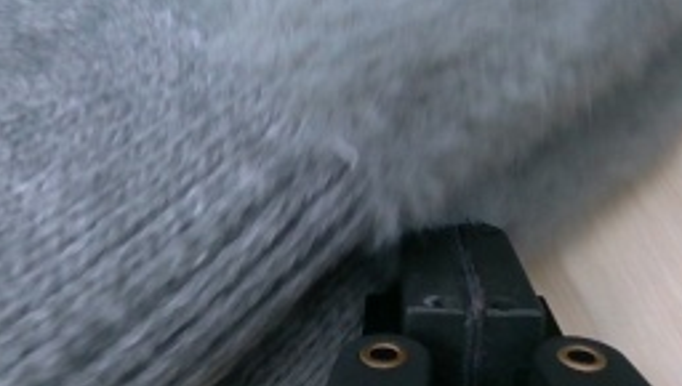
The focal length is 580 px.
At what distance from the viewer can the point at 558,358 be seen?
0.215ft

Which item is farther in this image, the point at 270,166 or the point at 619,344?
the point at 619,344

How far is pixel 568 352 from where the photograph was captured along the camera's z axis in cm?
6.7

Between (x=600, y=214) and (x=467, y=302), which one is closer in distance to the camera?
(x=467, y=302)

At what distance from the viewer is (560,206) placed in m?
0.110

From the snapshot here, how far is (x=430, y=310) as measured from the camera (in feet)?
0.236

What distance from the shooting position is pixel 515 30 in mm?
98

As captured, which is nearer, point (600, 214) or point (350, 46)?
point (350, 46)

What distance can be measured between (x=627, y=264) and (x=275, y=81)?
80 millimetres

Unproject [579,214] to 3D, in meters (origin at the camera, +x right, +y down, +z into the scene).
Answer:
(0.049, 0.004, 0.115)

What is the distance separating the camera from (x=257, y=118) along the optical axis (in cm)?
7.8

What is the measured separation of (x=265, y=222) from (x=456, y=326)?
0.028 meters

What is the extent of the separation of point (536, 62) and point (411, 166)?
3.5 centimetres

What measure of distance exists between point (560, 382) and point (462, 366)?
1.4 cm

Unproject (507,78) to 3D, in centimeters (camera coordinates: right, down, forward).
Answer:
(2.9, -2.0, 9.9)

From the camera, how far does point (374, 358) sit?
0.068 meters

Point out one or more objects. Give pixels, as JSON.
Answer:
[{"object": "mitten", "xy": [51, 286]}]

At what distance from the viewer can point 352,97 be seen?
8.1 centimetres
